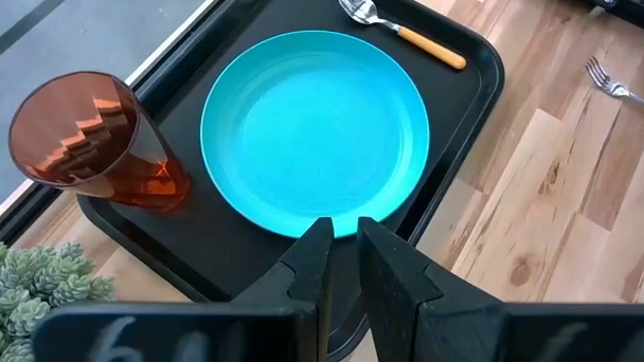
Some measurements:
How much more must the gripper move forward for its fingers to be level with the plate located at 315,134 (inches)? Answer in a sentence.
Along the gripper's pointing direction, the plate located at 315,134 lies ahead of the fingertips by 12.0 inches.
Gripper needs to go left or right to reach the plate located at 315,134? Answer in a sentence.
With the gripper as reference, the plate located at 315,134 sits to the left.
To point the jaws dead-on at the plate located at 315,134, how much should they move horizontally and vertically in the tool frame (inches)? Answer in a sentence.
In the gripper's own frame, pointing the fingers straight at the plate located at 315,134 calls for a shift of 0.5 inches to the left and 1.6 inches down.
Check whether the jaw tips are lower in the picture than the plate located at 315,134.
Yes.
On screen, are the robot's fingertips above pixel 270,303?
Yes.
